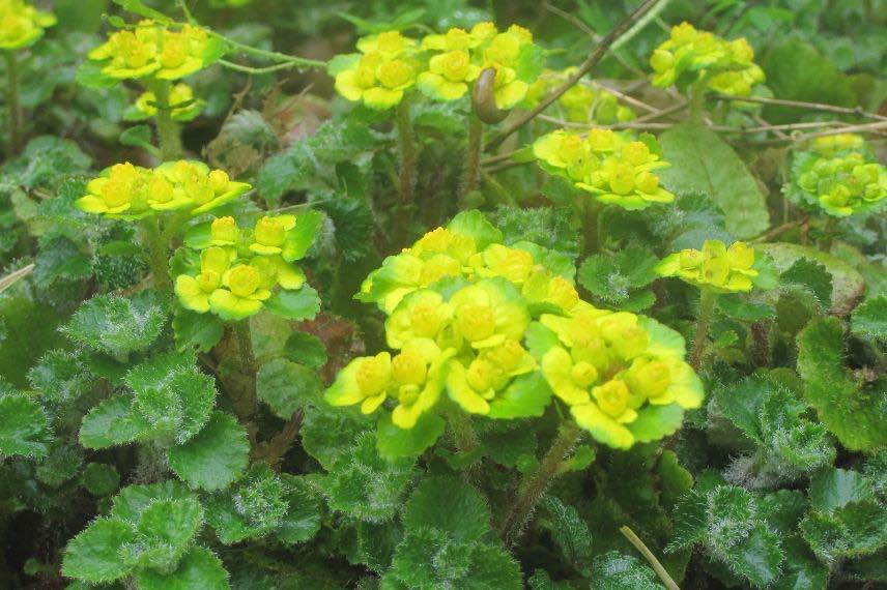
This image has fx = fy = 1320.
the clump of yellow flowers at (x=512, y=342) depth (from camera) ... 20.5 cm
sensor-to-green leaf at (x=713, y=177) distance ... 32.0 cm
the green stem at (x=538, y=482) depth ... 23.0 cm
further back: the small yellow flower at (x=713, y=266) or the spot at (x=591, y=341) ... The small yellow flower at (x=713, y=266)
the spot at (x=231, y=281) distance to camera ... 23.3 cm
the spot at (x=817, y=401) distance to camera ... 25.7 cm
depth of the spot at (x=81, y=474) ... 26.0 cm
